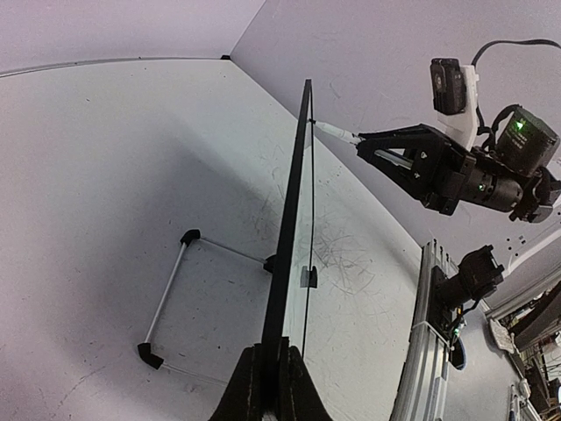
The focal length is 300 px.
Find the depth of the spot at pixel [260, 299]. About 0.329 m.
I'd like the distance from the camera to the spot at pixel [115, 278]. About 0.245 m.
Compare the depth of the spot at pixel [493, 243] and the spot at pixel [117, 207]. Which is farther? The spot at pixel [493, 243].
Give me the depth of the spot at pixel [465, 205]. About 0.630 m.
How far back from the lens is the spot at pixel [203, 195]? About 0.381 m.
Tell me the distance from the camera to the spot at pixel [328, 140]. About 0.726 m.
